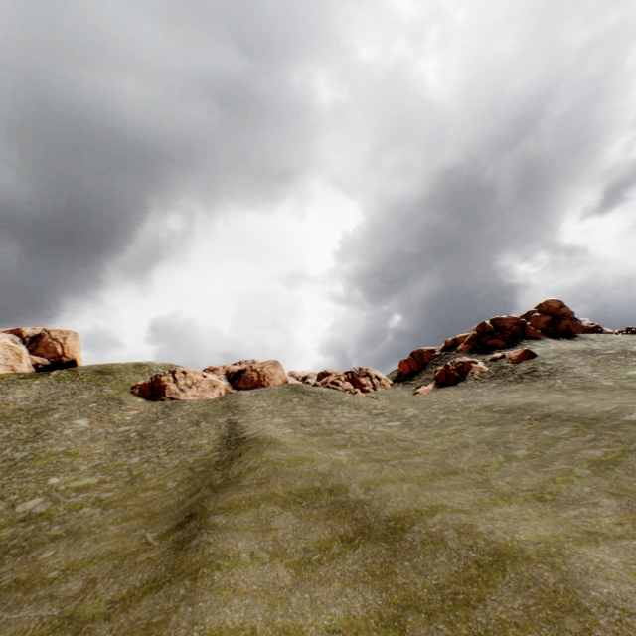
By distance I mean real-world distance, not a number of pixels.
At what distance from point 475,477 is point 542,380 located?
879 inches

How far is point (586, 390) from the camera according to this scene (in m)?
25.2

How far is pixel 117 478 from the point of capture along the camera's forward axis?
828 inches

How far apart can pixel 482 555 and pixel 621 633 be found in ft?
10.2

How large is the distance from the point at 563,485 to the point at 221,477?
51.1 feet

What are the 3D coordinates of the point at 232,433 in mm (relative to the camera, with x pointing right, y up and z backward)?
(-6893, -9284, -25500)

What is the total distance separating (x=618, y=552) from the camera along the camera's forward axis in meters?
8.34

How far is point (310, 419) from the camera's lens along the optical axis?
28625mm

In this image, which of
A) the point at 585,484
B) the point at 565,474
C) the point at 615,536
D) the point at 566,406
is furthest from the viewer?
the point at 566,406

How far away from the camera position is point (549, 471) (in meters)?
13.8

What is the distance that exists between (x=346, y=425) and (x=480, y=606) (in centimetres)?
1905

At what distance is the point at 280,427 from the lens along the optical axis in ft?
82.8

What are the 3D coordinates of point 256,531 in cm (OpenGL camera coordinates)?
(-225, -786, -1172)

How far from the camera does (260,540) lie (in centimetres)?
1126

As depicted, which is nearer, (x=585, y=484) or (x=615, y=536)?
(x=615, y=536)

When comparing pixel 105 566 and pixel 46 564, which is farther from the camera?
pixel 46 564

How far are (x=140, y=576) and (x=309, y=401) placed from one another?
2624 cm

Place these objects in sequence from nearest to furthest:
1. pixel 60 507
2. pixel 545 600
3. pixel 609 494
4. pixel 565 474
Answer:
pixel 545 600 → pixel 609 494 → pixel 565 474 → pixel 60 507

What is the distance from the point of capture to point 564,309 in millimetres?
50938

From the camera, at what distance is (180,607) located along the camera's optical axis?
8406 millimetres

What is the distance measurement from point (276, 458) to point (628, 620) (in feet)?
46.1

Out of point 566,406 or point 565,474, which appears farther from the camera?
point 566,406

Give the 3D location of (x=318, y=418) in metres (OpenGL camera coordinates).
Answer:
(0.05, -9.20, -29.00)
